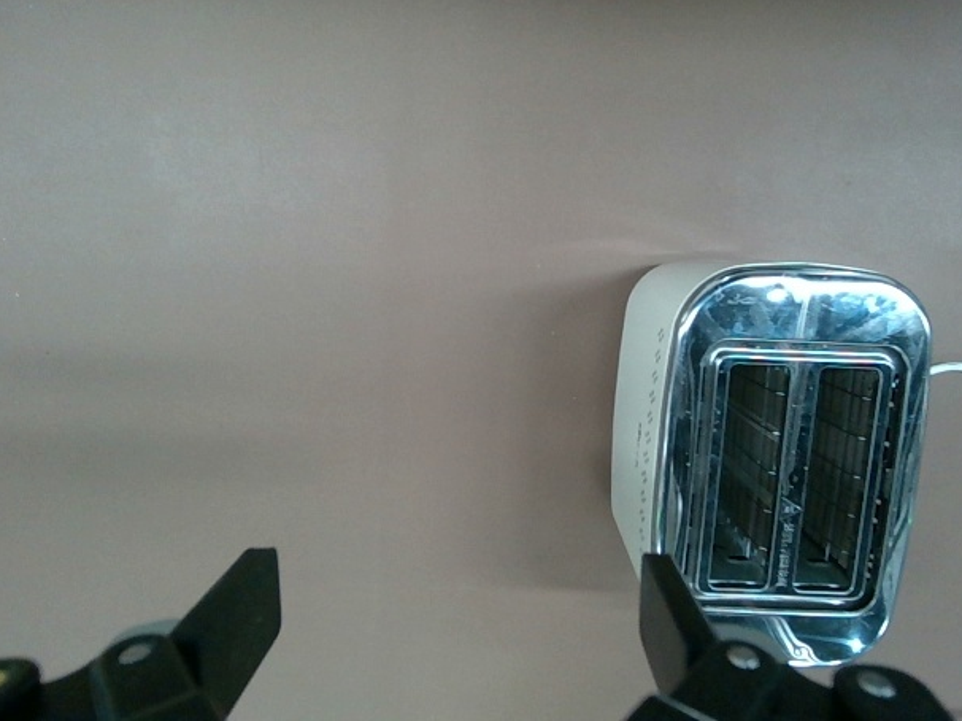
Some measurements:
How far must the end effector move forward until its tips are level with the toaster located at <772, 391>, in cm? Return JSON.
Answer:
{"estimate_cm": 20}
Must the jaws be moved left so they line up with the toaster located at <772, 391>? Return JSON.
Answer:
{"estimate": false}
